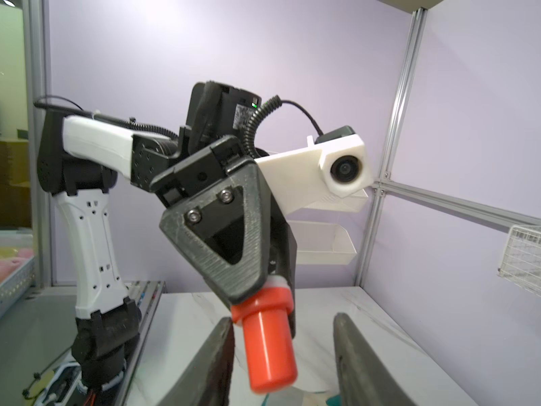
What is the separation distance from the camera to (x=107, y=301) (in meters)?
0.41

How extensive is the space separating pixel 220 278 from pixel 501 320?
0.68 metres

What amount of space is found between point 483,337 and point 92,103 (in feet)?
3.57

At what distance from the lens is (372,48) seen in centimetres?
71.9

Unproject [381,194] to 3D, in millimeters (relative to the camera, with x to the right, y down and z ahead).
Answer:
(422, -31, 834)

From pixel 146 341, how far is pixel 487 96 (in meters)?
0.97

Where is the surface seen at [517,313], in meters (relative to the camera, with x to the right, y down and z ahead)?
(0.515, 0.214, 0.449)

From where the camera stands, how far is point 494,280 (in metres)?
0.49

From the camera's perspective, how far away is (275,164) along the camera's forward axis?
166mm

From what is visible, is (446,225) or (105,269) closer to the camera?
(105,269)

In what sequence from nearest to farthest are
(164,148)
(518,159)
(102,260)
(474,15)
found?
(164,148) → (102,260) → (518,159) → (474,15)

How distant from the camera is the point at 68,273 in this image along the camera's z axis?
0.69 meters

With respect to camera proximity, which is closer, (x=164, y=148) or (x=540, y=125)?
(x=164, y=148)

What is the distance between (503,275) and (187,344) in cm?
63.4

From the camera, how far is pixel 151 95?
24.63 inches

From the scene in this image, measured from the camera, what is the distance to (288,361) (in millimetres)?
80

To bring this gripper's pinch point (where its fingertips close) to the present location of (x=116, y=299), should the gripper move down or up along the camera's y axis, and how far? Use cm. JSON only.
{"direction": "down", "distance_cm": 10.9}

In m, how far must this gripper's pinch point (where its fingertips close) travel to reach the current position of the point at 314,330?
0.62

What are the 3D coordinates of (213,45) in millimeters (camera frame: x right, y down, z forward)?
(-154, -405, 628)

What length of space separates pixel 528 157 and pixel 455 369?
0.50 metres

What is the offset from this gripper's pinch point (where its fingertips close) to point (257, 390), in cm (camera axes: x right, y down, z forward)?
(-1.0, 1.0, -1.8)

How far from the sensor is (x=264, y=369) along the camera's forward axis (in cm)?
7.8

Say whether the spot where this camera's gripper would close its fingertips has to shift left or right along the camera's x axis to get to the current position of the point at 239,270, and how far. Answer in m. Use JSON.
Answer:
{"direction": "left", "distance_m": 0.018}

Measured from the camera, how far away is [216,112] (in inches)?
8.11

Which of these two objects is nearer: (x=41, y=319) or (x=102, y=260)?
(x=102, y=260)

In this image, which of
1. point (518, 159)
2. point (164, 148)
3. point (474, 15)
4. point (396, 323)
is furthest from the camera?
point (396, 323)

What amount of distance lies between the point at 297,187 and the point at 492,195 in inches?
23.25
